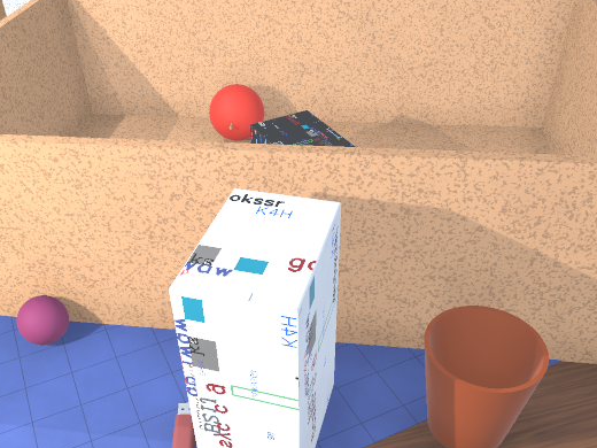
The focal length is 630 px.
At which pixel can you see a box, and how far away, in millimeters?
[261, 337], 310 millimeters

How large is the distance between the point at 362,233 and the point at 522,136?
1.391 feet

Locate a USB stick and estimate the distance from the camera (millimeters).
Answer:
[183,439], 412 millimeters

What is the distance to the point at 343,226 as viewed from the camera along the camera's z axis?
0.435 meters

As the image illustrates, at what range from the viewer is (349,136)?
2.574 ft

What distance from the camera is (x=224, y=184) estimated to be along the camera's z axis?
0.425m

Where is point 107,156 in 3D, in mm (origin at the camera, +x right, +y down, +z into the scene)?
(-129, -45, 422)

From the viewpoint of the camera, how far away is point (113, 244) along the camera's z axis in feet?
1.530

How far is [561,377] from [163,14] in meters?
0.588

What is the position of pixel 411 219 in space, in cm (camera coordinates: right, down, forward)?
(7.6, -0.2, 42.5)

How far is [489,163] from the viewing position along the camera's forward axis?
396 millimetres

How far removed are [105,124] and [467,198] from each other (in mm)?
559

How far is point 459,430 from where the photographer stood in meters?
0.397

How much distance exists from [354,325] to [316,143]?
19.3 centimetres

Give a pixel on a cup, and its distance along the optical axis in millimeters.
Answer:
[483,362], 435 millimeters

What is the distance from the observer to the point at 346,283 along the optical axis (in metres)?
0.463

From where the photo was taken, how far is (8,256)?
48.6 centimetres
